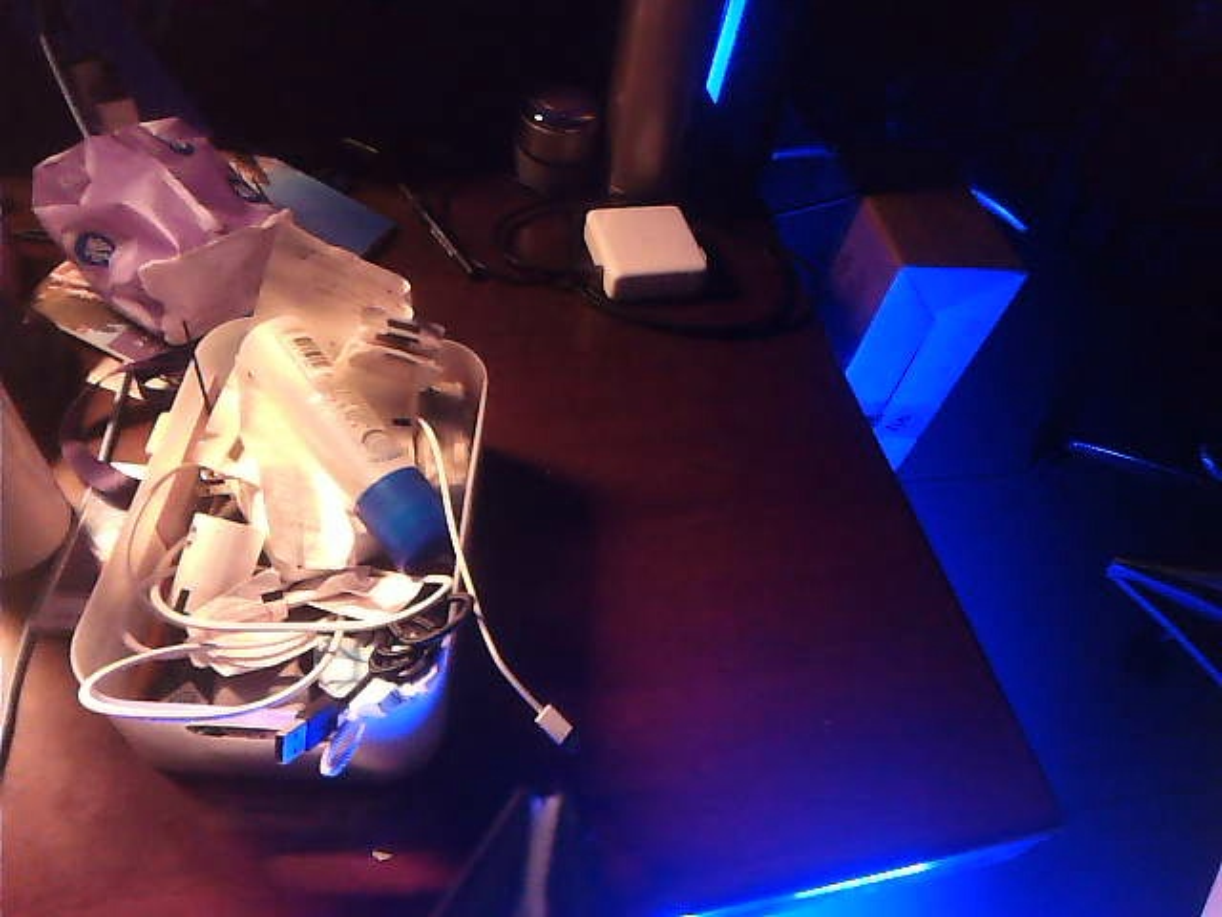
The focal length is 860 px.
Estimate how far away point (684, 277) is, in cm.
65.4
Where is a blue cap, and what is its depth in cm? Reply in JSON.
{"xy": [401, 511], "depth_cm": 42.7}
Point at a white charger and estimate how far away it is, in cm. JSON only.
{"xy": [646, 253], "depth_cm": 65.5}
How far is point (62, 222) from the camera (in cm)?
53.4
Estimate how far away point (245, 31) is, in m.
0.738
